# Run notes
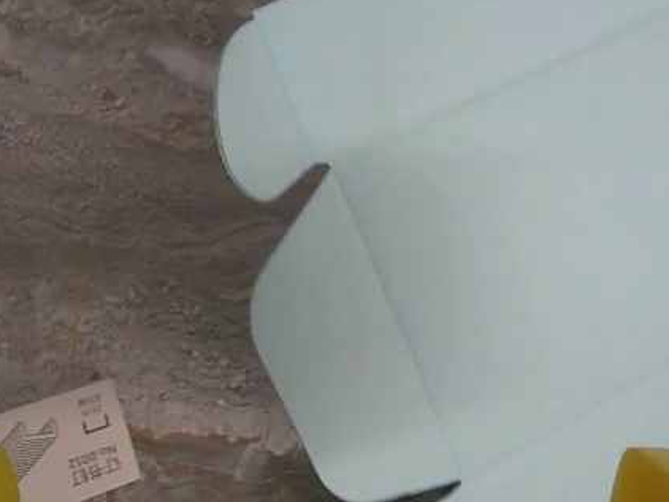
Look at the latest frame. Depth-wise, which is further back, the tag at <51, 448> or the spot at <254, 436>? the spot at <254, 436>
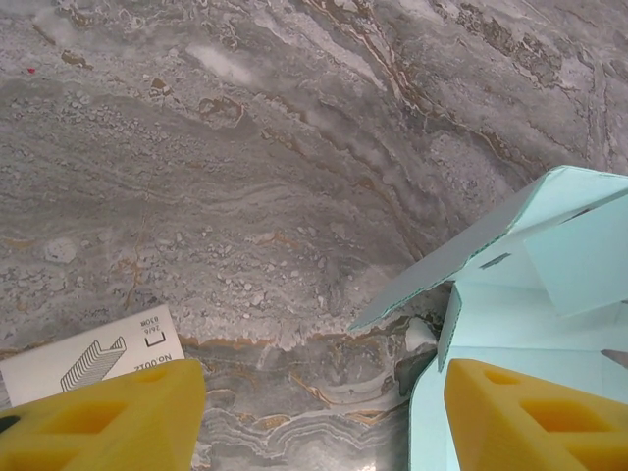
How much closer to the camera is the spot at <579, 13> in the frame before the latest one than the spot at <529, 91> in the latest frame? 14.0 cm
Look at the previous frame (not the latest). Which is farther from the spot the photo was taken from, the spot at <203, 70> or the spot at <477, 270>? the spot at <203, 70>
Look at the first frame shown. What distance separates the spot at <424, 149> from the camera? 16.0 cm
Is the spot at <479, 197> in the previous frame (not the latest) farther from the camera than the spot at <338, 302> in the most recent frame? no
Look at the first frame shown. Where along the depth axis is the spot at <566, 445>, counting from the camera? 19.0 cm
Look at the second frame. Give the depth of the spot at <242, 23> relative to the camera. 20.3 cm
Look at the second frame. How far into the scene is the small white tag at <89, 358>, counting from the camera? 13.6 cm
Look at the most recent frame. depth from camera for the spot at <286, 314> 18.7 cm
